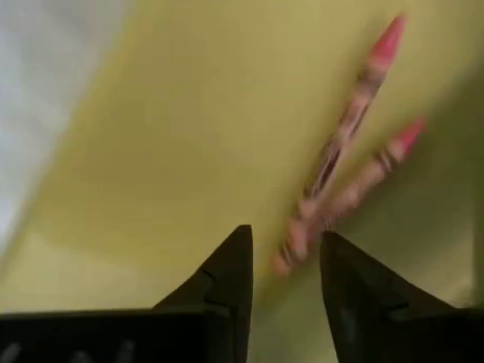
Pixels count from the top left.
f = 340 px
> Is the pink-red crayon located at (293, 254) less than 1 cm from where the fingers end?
No
